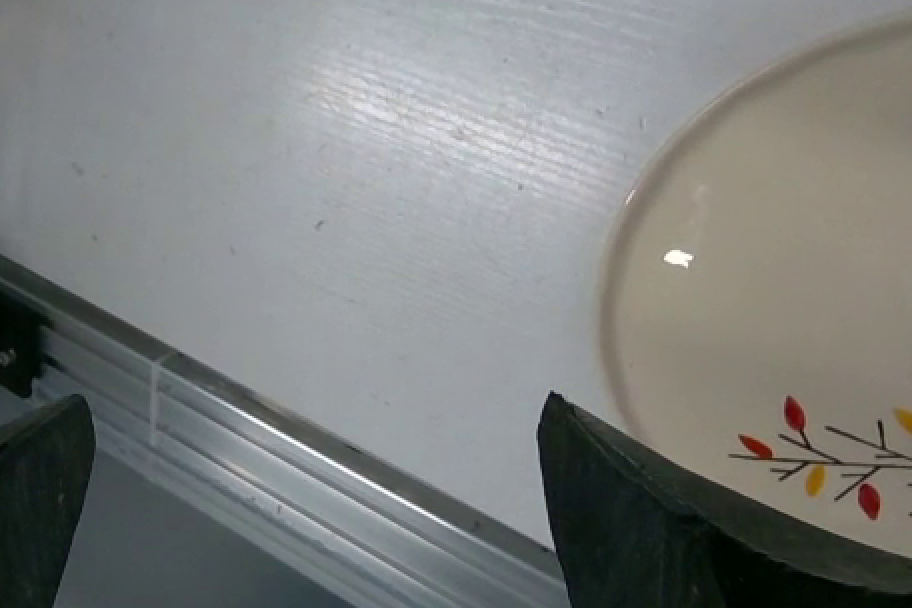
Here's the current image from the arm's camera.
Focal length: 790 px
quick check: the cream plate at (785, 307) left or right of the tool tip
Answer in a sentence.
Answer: The cream plate at (785, 307) is positioned to the gripper's right.
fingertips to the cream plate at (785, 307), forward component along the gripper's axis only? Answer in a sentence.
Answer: The gripper's remaining advance to be level with the cream plate at (785, 307) is 3.8 in.
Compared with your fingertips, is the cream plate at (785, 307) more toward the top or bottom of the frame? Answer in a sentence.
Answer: The cream plate at (785, 307) is nearer the top of the frame than the fingertips.
